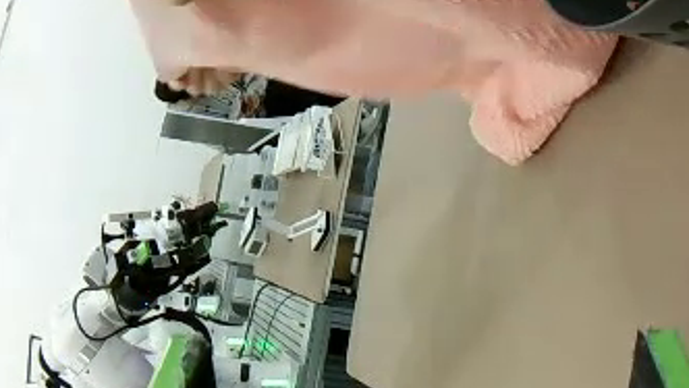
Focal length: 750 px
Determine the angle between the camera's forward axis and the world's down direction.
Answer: ~74°
